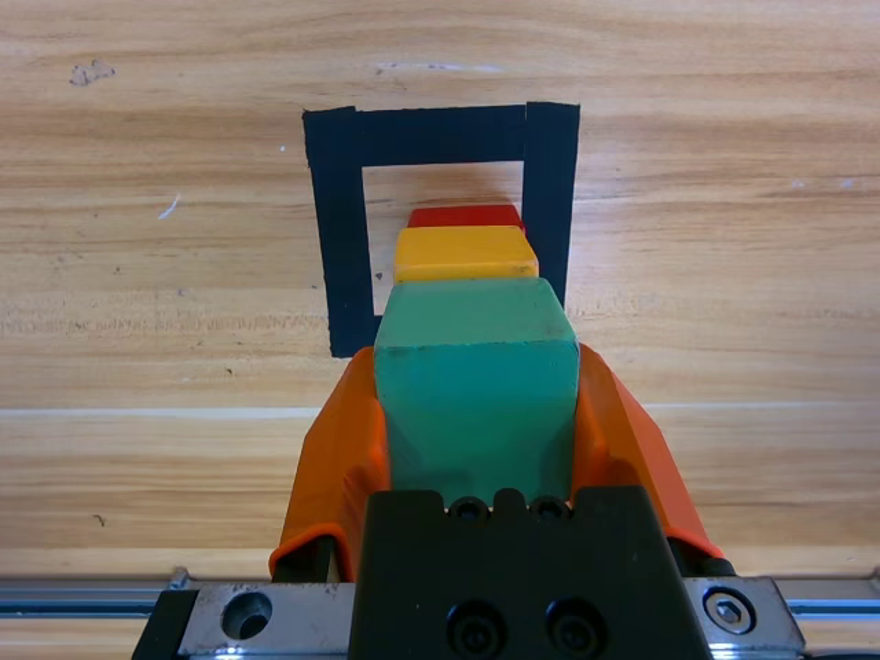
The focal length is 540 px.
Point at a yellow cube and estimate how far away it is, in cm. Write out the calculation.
Location: (432, 253)
Edges: (395, 255), (531, 250)
Apparent size = √((531 - 395)² + (255 - 250)²) = 136 px
Physical size ≈ 3.7 cm
Depth = focal length · physical size / apparent size = 540 · 3.7 / 136 = 14.7 cm
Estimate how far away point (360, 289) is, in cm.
23.0
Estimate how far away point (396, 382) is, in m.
0.11
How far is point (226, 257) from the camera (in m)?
0.23
